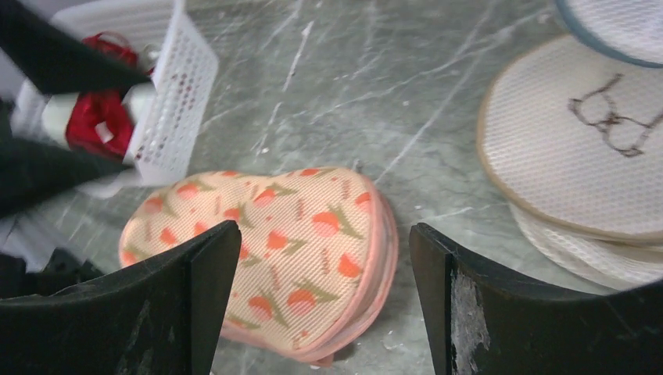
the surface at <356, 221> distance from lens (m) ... 0.279
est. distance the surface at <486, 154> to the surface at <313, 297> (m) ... 0.180
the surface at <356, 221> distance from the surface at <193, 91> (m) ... 0.303
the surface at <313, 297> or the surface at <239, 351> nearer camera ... surface at <313, 297>
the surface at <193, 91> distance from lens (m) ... 0.442
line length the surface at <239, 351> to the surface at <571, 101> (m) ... 0.389
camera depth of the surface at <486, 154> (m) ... 0.261
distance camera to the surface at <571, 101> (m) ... 0.243
